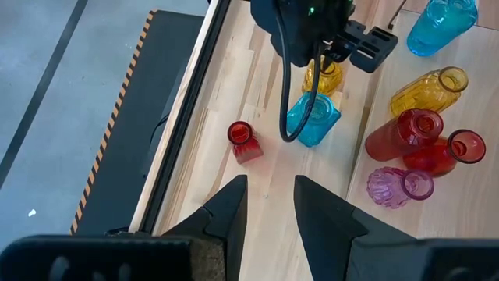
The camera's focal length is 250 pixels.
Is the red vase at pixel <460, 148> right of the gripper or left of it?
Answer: right
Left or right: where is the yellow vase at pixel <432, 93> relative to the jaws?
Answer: right
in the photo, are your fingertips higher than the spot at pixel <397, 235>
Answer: yes
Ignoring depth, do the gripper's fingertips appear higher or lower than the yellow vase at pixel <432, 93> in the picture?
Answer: lower
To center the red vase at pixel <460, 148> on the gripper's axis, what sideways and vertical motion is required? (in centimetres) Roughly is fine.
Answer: right by 25 cm and down by 6 cm
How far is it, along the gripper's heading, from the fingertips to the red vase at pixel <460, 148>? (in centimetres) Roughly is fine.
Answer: roughly 19 cm
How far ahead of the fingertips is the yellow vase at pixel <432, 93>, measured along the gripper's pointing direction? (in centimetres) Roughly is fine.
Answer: roughly 24 cm
